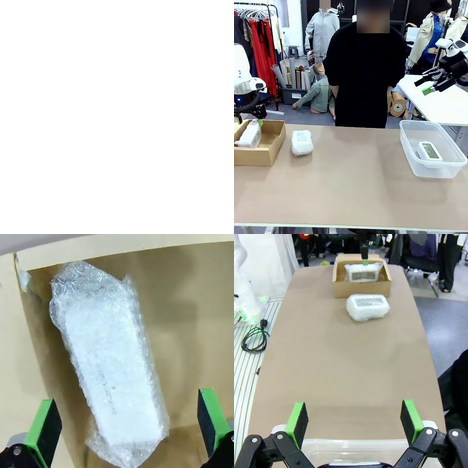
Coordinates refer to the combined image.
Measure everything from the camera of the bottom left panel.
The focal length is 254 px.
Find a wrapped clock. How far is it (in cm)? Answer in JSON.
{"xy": [107, 367], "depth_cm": 17.7}
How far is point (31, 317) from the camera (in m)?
0.168
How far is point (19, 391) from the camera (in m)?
0.186
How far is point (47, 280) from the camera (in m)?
0.188
